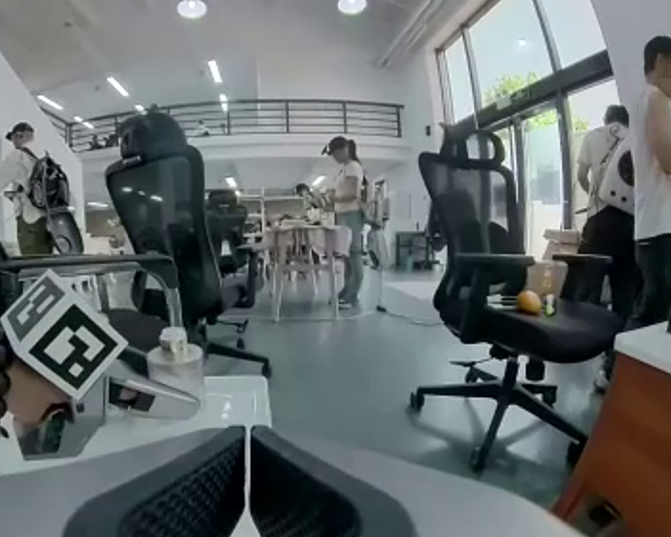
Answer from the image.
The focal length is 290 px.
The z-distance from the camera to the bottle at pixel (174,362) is 25 centimeters.
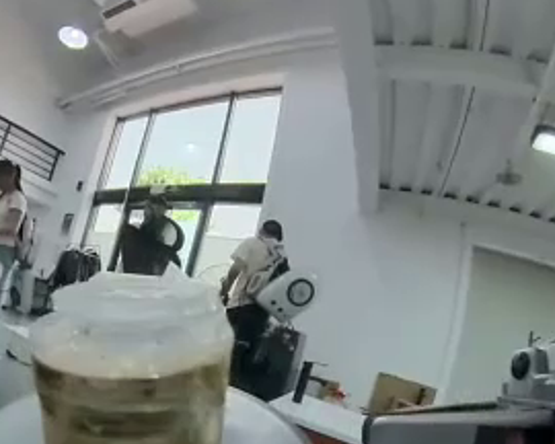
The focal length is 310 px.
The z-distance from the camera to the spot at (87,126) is 560 centimeters.
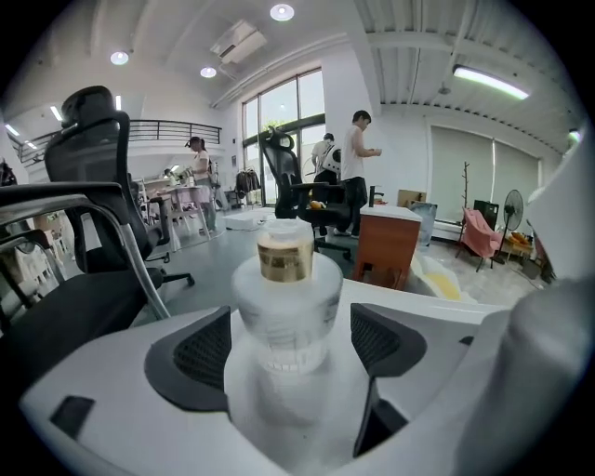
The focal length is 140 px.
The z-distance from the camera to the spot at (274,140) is 98 centimeters.
